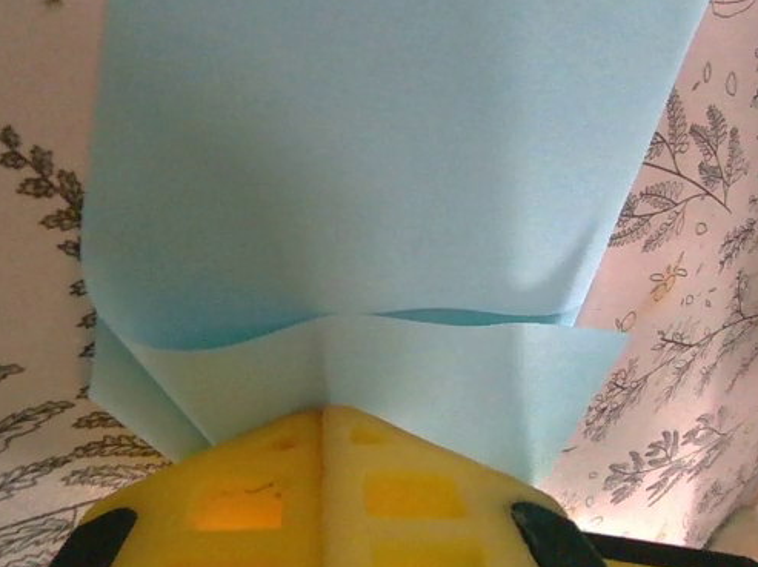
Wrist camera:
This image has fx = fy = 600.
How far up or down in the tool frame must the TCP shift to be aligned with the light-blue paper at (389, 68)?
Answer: 56 mm up
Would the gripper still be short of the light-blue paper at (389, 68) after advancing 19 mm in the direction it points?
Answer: no
